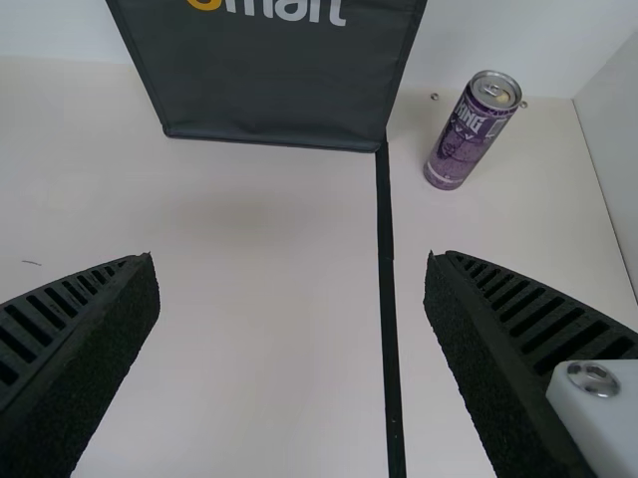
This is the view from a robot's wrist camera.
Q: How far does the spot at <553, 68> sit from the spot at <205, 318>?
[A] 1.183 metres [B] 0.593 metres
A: B
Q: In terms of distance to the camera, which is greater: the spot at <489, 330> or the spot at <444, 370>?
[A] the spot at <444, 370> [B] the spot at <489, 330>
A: A
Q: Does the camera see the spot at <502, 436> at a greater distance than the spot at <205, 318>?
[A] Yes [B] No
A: B
